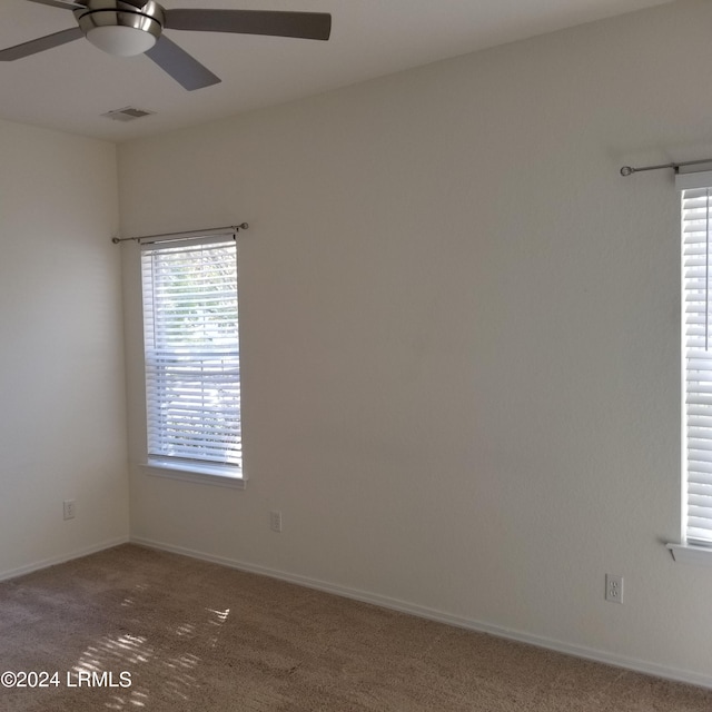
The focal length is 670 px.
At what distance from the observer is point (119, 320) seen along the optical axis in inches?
182

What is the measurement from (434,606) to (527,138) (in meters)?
2.28

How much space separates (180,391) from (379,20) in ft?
8.57

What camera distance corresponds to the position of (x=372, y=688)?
8.81 ft

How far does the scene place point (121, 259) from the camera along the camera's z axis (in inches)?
182

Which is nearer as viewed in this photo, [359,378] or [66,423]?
[359,378]

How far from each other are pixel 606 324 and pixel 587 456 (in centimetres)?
57

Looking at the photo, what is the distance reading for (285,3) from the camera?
2.54m

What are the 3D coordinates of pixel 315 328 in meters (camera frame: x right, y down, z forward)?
(-0.22, -0.15, 3.68)

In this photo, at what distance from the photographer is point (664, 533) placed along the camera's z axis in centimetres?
271

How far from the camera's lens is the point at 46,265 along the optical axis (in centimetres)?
418

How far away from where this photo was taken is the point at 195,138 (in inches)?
164

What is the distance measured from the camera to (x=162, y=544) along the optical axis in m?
4.48

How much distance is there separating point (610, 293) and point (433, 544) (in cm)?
147

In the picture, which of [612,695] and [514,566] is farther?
[514,566]

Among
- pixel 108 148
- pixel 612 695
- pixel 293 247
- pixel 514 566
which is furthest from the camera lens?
pixel 108 148

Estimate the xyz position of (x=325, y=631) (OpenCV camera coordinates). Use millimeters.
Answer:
(-146, 1316, 3186)

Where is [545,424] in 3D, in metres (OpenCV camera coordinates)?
(0.85, 0.30, 2.97)

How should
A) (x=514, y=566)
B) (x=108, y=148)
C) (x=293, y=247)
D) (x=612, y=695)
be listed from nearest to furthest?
(x=612, y=695), (x=514, y=566), (x=293, y=247), (x=108, y=148)

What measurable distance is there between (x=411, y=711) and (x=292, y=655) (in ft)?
2.15

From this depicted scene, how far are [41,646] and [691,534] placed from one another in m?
2.92

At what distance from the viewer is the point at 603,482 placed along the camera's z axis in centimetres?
284

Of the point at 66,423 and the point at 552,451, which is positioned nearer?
the point at 552,451
